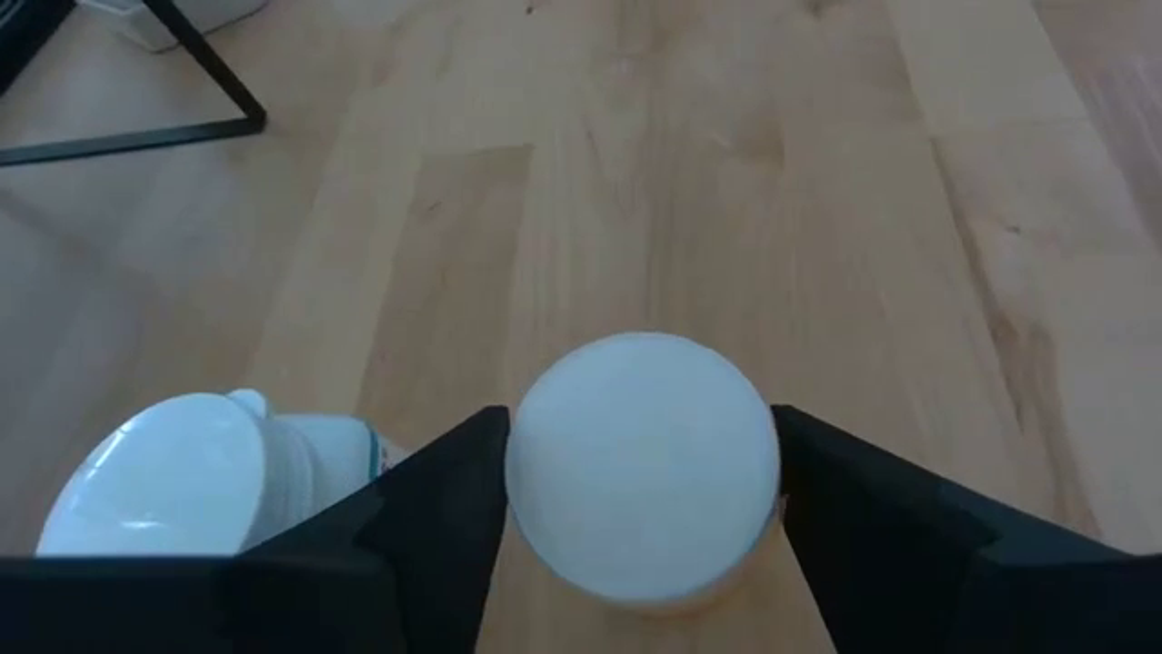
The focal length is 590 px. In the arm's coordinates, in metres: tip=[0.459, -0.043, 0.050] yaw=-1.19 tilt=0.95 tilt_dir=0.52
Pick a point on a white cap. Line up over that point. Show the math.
White cap: pixel (545, 547)
Going straight down, the gripper lands at: (640, 434)
Error right in the image ≈ -0.014 m
Error up in the image ≈ -0.022 m
Image right, in the arm's axes = (cos(yaw), sin(yaw)) = (cos(-1.19), sin(-1.19)) = (0.372, -0.928)
Image up, in the arm's axes = (-sin(yaw), cos(yaw)) = (0.928, 0.372)
Move = error right × image right + error up × image up = -0.014 × (0.372, -0.928) + (-0.022) × (0.928, 0.372) = (-0.026, 0.005) m
Goal = tip + move = (0.459, -0.043) + (-0.026, 0.005) = (0.433, -0.038) m
Distance to move = √((-0.026)² + 0.005²) = 0.026 m
Lined up to begin with (within 0.02 m)? 0.026 ≥ 0.02, so no
